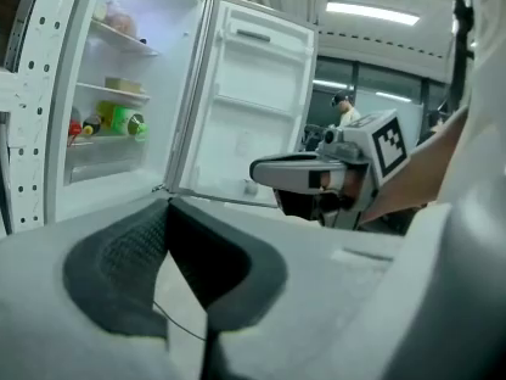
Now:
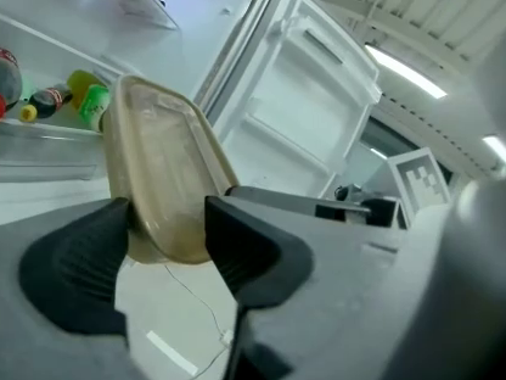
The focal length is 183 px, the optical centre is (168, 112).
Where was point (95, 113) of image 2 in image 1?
[123, 124]
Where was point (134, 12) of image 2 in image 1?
[128, 50]
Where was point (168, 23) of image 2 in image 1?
[152, 52]
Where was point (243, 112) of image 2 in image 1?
[213, 95]
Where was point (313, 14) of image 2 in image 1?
[242, 14]
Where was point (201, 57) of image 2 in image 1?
[179, 69]
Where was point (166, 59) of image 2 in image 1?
[158, 76]
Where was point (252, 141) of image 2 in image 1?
[227, 111]
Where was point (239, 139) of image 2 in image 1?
[216, 111]
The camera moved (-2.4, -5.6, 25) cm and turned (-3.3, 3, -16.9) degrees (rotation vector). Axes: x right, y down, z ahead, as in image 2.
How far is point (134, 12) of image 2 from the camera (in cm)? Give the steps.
Match in image 1: (128, 50)
Lens distortion: too large to triangulate
Depth by eye ≈ 59.6 cm
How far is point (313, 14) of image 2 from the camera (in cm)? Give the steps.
Match in image 1: (242, 14)
Lens distortion: too large to triangulate
Depth by eye ≈ 37.6 cm
